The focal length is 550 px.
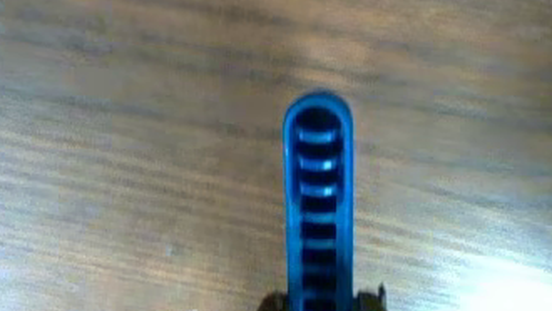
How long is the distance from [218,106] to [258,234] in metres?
0.027

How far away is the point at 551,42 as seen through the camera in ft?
0.322

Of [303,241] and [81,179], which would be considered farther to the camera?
[81,179]

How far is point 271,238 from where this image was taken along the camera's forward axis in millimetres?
110

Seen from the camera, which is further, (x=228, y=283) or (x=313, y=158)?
(x=228, y=283)

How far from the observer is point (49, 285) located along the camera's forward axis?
114mm

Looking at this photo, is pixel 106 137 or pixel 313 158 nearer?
pixel 313 158

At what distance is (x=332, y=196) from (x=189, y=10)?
0.043 metres

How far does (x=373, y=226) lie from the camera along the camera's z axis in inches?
4.30

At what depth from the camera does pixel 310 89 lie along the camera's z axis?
0.102 meters

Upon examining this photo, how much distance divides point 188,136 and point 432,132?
0.047m

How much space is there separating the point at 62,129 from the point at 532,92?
0.090 meters

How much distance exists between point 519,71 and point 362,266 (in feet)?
0.164

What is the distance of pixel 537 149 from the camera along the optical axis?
0.104m

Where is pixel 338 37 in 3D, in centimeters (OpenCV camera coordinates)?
(1.2, -2.2, 10.0)

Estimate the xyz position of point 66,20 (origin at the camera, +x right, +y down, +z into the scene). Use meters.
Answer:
(-0.038, -0.024, 0.100)

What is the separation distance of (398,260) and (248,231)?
0.031m

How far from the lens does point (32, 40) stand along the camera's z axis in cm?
10.2

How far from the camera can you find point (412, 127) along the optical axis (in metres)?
0.104

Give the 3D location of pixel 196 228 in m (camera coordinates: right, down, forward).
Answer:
(-0.015, 0.014, 0.110)

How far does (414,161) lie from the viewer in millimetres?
105
